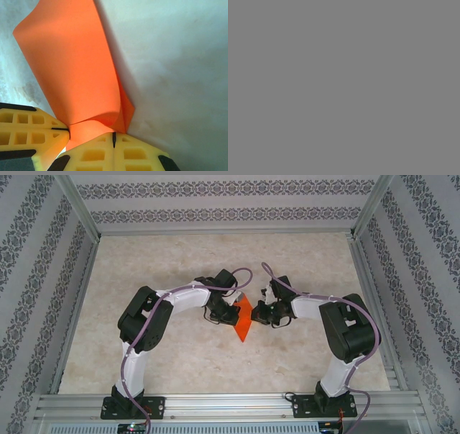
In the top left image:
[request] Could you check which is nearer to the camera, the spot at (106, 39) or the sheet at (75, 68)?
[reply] The spot at (106, 39)
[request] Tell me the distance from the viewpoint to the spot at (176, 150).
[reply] 71 mm
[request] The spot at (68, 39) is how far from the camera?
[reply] 99 mm
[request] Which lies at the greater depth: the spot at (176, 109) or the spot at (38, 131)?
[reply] The spot at (38, 131)
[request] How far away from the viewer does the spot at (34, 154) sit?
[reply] 99 mm
